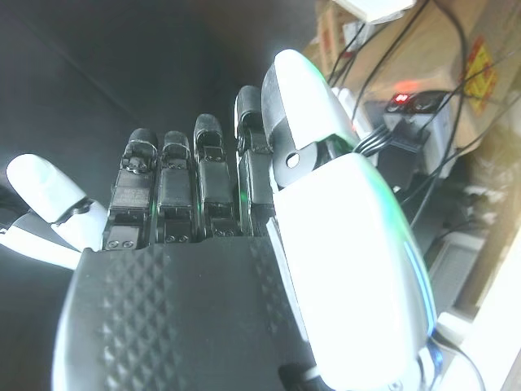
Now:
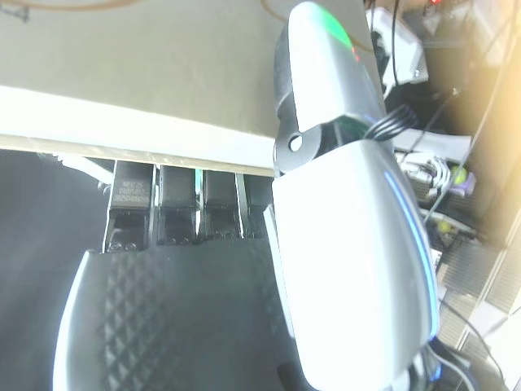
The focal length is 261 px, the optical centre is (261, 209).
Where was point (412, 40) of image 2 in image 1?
[367, 129]
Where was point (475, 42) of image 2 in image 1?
[424, 153]
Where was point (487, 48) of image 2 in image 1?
[433, 161]
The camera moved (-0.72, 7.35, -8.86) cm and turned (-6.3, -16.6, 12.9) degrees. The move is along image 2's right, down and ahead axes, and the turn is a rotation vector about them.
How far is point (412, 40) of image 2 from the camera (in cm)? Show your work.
Same point in image 1: (367, 129)
Lens distortion: too large to triangulate
Depth by eye: about 50.7 cm
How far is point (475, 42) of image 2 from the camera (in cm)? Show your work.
Same point in image 1: (424, 153)
Lens distortion: too large to triangulate
Depth by eye: about 42.0 cm
